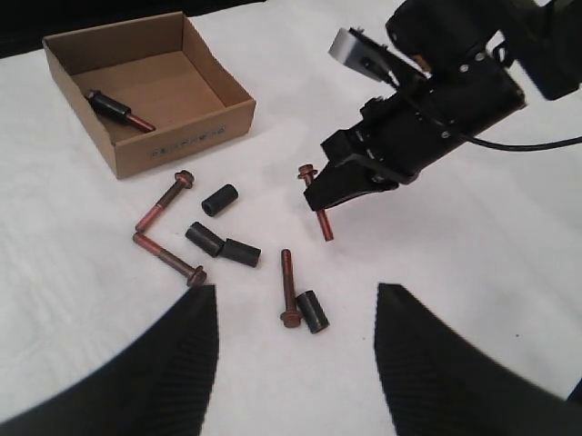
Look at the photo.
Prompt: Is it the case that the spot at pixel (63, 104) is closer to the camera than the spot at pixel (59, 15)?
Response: Yes

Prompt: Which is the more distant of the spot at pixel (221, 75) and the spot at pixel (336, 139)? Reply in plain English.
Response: It would be the spot at pixel (221, 75).

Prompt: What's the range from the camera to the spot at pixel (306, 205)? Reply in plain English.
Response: It's about 480 millimeters away.

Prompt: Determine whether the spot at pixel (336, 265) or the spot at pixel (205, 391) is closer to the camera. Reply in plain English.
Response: The spot at pixel (205, 391).

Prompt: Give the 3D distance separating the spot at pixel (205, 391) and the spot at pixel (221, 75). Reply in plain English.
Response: Looks like 438 millimeters.

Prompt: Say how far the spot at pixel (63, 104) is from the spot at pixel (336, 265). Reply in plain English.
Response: Roughly 324 millimeters in a straight line.

